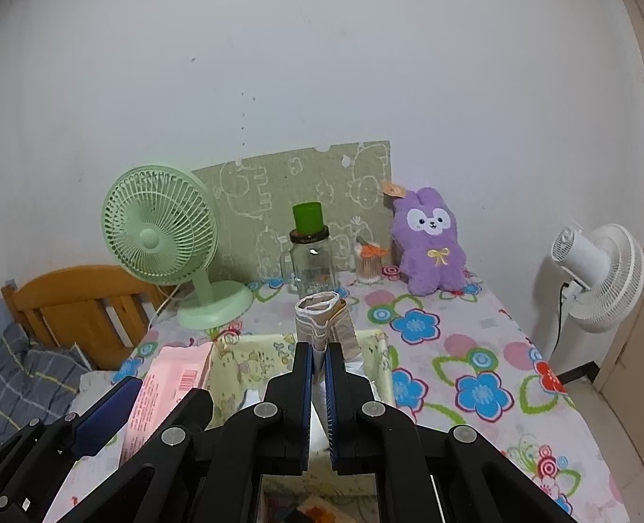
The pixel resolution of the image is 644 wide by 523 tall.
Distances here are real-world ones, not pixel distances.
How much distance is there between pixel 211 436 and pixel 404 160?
0.62 m

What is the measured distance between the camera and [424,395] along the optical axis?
1.066 feet

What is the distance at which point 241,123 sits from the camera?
1.811 feet

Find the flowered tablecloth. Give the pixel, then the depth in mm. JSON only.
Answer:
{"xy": [485, 380], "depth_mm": 321}

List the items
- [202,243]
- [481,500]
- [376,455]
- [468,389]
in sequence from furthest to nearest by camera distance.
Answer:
[202,243]
[468,389]
[376,455]
[481,500]

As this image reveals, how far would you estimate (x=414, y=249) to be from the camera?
538 mm

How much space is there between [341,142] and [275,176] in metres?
0.16

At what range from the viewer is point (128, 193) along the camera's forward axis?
0.38 meters

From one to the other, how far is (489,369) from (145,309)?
834mm

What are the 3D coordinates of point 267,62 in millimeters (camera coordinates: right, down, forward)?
(-109, -413, 498)

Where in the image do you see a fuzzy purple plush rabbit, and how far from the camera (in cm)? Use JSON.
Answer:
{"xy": [430, 242], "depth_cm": 52.5}

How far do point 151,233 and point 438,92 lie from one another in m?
0.62

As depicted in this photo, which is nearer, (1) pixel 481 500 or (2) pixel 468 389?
(1) pixel 481 500

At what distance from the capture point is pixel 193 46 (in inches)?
18.38

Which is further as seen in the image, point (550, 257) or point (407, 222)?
point (550, 257)

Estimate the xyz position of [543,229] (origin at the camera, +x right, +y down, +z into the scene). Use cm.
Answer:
(60.8, -9.7, 63.5)

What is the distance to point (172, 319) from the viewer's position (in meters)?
0.57

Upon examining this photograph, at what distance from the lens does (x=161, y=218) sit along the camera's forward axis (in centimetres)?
39.6

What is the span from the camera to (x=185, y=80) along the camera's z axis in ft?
1.65

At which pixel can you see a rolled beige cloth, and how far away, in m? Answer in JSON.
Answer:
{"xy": [319, 321], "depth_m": 0.116}
